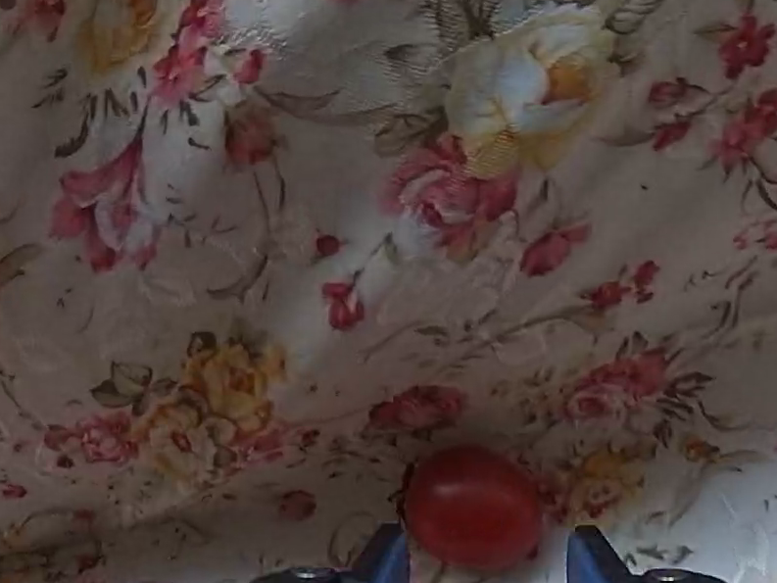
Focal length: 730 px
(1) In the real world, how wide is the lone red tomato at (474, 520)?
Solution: 4.1 cm
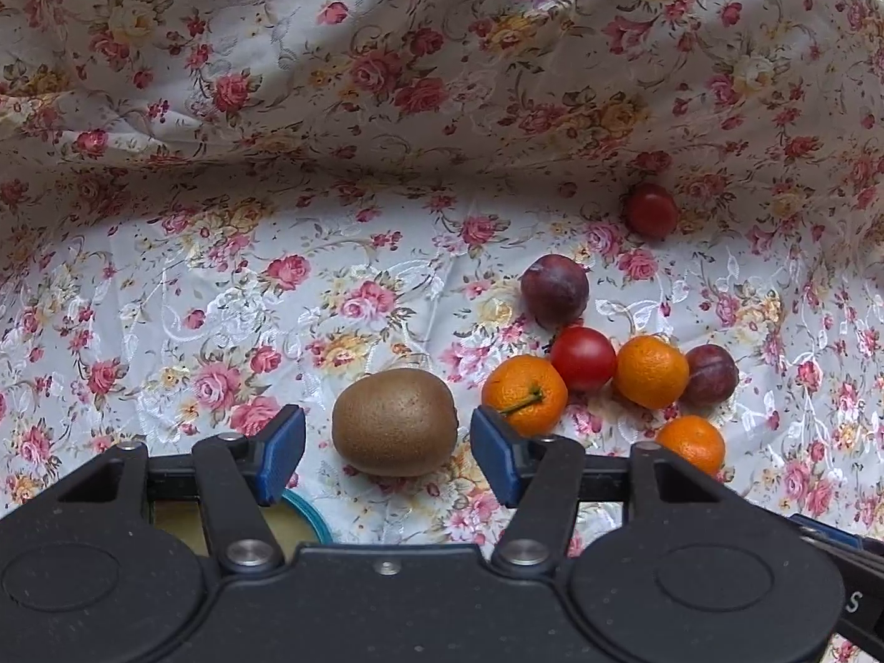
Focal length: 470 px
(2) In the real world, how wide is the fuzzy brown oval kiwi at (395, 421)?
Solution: 5.8 cm
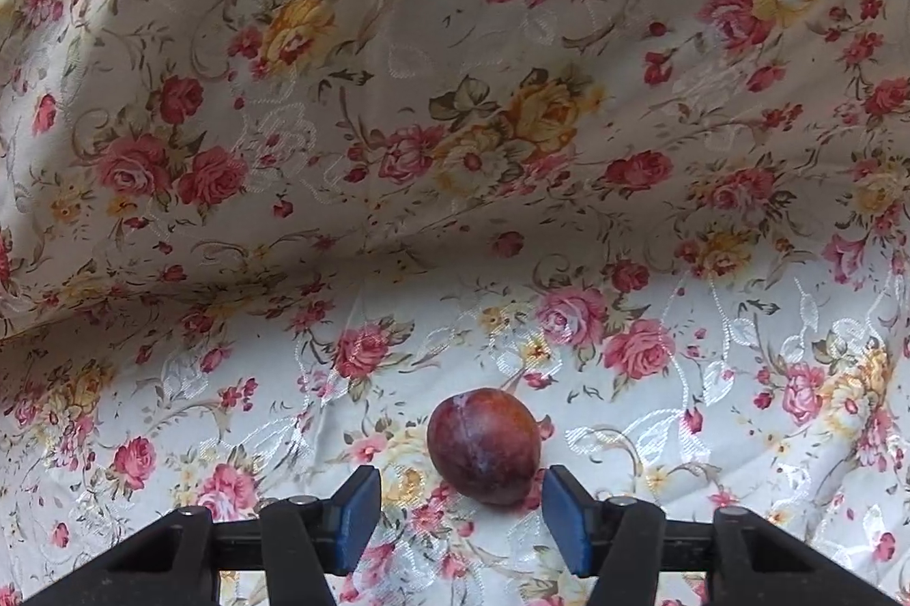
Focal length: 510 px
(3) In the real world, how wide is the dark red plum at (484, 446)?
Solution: 3.9 cm
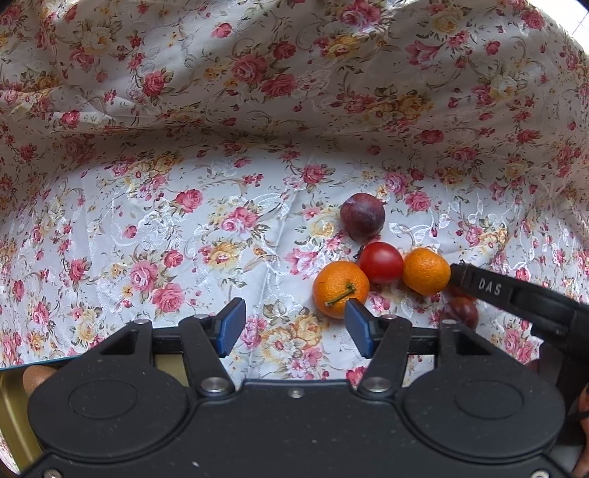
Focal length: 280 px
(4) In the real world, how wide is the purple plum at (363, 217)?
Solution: 4.0 cm
